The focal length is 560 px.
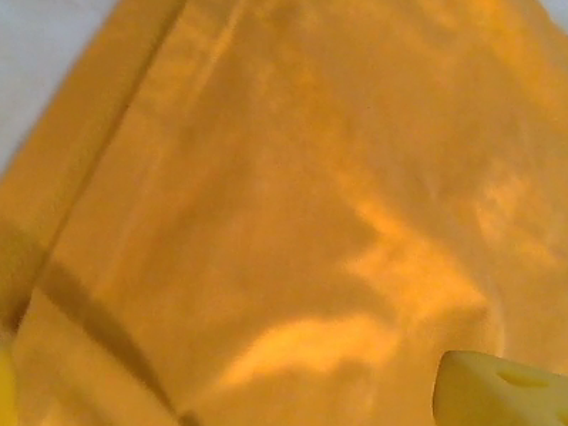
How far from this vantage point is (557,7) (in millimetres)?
327

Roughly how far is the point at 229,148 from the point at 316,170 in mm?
40

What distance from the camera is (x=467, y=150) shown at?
28.1 centimetres

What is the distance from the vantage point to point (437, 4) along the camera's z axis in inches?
10.82

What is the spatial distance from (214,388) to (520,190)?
18.9 centimetres

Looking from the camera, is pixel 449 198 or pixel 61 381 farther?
pixel 449 198

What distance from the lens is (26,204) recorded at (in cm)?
17.9

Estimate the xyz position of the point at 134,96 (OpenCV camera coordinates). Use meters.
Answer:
(-0.054, -0.043, 0.198)

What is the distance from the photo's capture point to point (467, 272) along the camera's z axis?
0.27 m

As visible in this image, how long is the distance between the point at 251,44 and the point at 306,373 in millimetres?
134

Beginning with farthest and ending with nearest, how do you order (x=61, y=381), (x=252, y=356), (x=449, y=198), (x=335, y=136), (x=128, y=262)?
(x=449, y=198), (x=335, y=136), (x=252, y=356), (x=128, y=262), (x=61, y=381)

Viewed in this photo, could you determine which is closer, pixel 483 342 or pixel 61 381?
pixel 61 381

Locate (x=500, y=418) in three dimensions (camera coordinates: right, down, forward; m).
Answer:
(0.029, 0.027, 0.080)

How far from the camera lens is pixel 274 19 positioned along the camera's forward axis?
0.23m

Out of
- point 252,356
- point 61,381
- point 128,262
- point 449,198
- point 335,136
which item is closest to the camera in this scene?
point 61,381

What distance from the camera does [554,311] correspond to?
311 millimetres

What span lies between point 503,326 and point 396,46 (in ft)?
0.47

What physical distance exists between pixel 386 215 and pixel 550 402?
0.17 m

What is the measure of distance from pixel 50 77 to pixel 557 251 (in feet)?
0.88

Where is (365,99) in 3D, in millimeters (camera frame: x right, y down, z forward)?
(35, -50, 250)

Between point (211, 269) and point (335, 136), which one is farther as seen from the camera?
point (335, 136)

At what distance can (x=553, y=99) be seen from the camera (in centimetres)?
31.3

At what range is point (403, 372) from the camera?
0.838 feet
